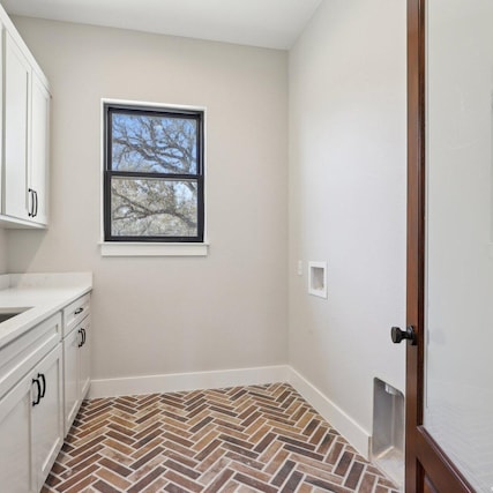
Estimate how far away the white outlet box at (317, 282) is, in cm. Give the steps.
Endpoints: (318, 261), (318, 296)
True size ≈ 28.3 cm
Size in pixels = 296 - 261 = 35 px
Focal length ≈ 330 px
Distance = focal length · true size / size in pixels = 330 · 28.3 / 35 = 266.8 cm
